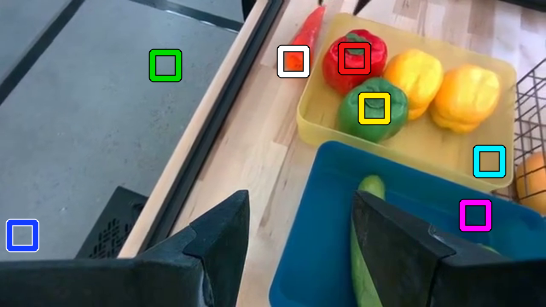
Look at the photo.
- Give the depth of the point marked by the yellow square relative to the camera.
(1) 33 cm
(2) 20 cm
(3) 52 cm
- 1
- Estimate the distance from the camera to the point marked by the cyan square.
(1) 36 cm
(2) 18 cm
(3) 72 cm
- 1
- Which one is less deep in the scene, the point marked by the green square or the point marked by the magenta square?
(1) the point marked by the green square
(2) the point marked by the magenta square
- 2
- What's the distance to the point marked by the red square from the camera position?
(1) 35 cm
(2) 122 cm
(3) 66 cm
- 1
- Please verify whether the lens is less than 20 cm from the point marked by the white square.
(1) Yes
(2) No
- 2
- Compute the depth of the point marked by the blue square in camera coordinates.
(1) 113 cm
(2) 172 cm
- 1
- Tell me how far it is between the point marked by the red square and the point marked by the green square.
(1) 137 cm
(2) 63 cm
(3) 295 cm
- 1
